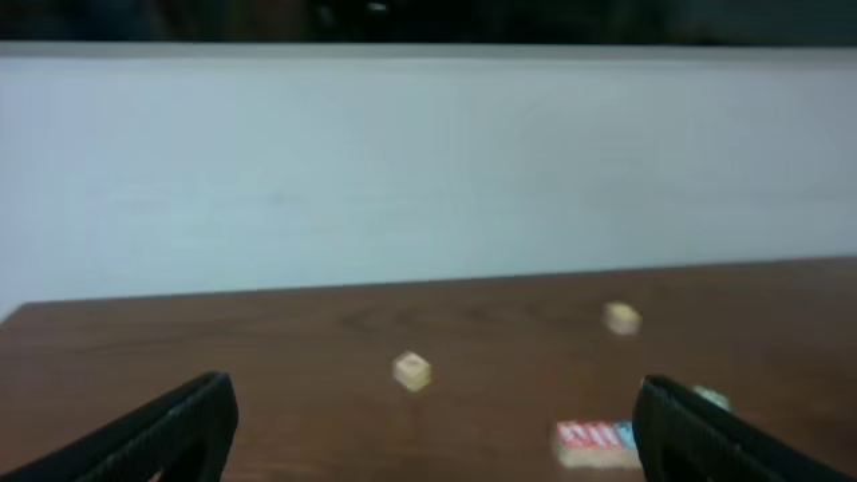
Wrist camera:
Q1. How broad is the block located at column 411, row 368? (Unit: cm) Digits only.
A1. 4.9

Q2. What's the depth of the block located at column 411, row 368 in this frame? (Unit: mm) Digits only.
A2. 534

